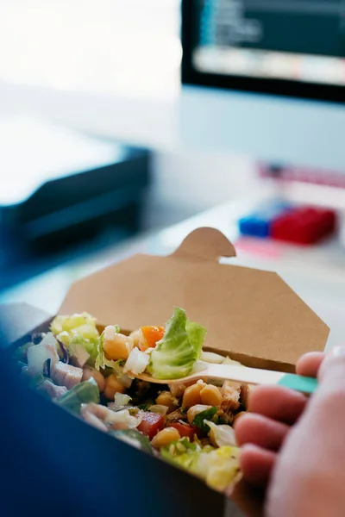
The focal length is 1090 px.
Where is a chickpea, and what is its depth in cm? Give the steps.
Pixel: (192, 395)
Endpoints: (184, 407), (202, 381)
Size in the image = √((202 − 184)² + (407 − 381)²) = 32 px
Actual size ≈ 1.5 cm
Depth = focal length × actual size ÷ size in the image = 1090 × 1.5 ÷ 32 = 51.1 cm
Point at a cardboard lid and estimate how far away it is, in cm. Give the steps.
Pixel: (205, 301)
Endpoints: (76, 283), (327, 327)
Size in the image = √((327 − 76)² + (327 − 283)²) = 255 px
Actual size ≈ 13.5 cm
Depth = focal length × actual size ÷ size in the image = 1090 × 13.5 ÷ 255 = 57.7 cm
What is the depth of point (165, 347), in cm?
53.1
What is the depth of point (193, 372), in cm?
52.3
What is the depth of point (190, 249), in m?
0.585
